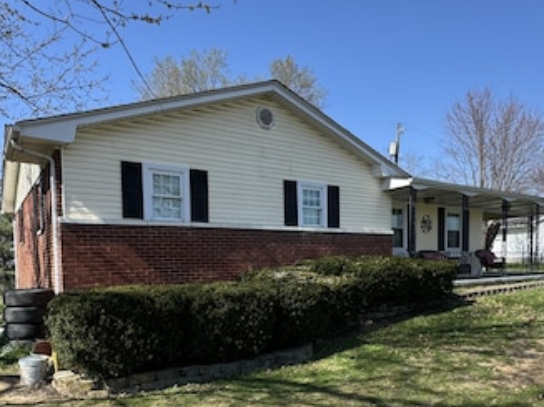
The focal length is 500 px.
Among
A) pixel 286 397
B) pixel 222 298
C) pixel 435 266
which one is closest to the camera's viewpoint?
pixel 286 397

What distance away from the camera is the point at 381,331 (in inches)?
347

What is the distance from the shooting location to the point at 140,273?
9.43 m

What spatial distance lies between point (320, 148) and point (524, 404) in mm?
8725

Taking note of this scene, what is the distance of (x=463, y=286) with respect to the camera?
12371mm

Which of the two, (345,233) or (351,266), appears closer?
(351,266)

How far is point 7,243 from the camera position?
121 ft

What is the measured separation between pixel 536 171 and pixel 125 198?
104 ft

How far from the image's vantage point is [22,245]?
54.4 feet

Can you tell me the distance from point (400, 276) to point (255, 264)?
316cm

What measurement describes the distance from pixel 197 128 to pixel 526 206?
47.9 ft

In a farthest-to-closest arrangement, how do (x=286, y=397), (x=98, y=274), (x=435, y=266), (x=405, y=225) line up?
(x=405, y=225) > (x=435, y=266) > (x=98, y=274) > (x=286, y=397)

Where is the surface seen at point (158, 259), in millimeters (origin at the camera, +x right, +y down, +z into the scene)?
(-2225, 1132, 9670)

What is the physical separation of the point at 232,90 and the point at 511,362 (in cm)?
764

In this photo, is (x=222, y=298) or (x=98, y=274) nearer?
(x=222, y=298)

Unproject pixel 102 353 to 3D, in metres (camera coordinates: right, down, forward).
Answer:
(-2.07, 1.83, 5.83)

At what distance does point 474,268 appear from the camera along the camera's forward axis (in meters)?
16.7

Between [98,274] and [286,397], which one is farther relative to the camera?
[98,274]

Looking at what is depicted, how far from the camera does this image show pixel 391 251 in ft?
46.1

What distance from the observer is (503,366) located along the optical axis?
6384mm

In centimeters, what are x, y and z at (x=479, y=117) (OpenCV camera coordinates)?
(1315, -526, 3323)

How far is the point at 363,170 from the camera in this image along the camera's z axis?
45.4 feet

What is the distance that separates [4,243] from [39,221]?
29245 millimetres
